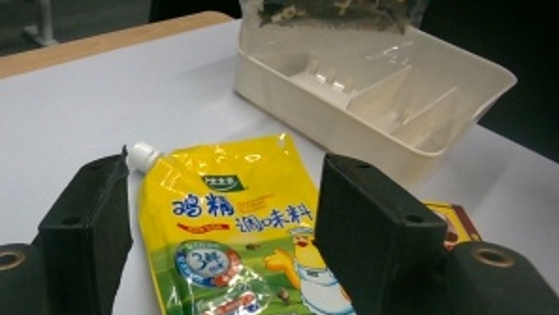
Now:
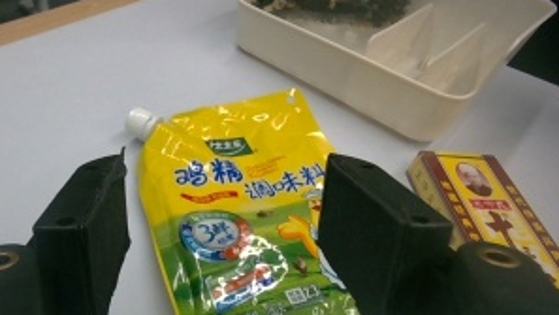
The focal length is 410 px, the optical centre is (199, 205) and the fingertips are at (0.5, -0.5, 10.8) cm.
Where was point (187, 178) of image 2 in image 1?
[183, 209]
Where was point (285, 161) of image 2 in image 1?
[273, 199]
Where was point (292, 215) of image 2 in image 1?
[278, 249]
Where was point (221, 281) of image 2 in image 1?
[210, 306]
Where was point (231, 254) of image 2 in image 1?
[221, 281]
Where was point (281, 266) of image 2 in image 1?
[265, 295]
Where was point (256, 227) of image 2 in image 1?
[245, 258]
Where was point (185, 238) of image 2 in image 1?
[179, 264]
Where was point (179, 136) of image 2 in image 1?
[178, 170]
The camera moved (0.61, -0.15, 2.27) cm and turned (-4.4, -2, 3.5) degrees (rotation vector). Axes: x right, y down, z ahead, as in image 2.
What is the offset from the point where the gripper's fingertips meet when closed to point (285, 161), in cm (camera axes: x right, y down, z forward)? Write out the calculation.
Match in image 1: (273, 199)
Lens distortion: small
Without the rotation = (273, 199) rotated by (4.4, 2, -3.5) degrees = (287, 162)
Parallax in x = 287 - 285 = 2 px, too small to triangulate
Estimated depth ~ 28.9 cm
Right of the camera = (x - centre x) * depth / focal length = (285 - 199) * 28.9 / 410 = 6.1 cm
Down from the camera = (y - centre y) * depth / focal length = (161 - 205) * 28.9 / 410 = -3.1 cm
Offset = (right, down, depth) - fingertips = (6.1, -3.1, 28.9) - (0.5, -0.5, 10.8) = (5.6, -2.6, 18.1) cm
Would the fingertips close on that exact spot? no
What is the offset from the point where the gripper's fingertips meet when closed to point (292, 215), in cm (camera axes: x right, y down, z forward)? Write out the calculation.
Match in image 1: (278, 249)
Lens distortion: small
Without the rotation = (278, 249) rotated by (4.4, 2, -3.5) degrees = (294, 212)
Parallax in y = 212 - 215 = -3 px, too small to triangulate
Estimated depth ~ 24.6 cm
Right of the camera = (x - centre x) * depth / focal length = (292 - 199) * 24.6 / 410 = 5.6 cm
Down from the camera = (y - centre y) * depth / focal length = (215 - 205) * 24.6 / 410 = 0.6 cm
Offset = (right, down, depth) - fingertips = (5.6, 0.6, 24.6) - (0.5, -0.5, 10.8) = (5.1, 1.1, 13.8) cm
Would the fingertips close on that exact spot? no
